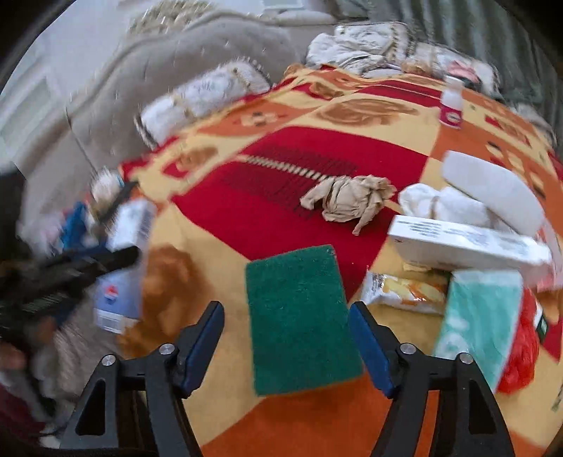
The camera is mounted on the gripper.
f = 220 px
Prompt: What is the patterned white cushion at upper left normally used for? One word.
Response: Resting

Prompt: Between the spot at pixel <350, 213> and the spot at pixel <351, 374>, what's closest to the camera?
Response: the spot at pixel <351, 374>

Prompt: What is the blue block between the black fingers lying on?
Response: It's green, on a patterned cloth.

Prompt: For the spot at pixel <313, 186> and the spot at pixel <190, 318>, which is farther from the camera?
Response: the spot at pixel <313, 186>

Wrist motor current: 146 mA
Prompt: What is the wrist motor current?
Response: The wrist motor current is 146 mA.

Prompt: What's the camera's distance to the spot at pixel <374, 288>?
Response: 137 mm

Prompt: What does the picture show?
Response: Black gripper fingers reach toward a green block on a colourful patterned cloth, with crumpled paper, a white box and various packets nearby, and another dark gripper holding a bottle-like object at the left.

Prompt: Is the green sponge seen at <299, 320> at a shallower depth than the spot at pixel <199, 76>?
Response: yes

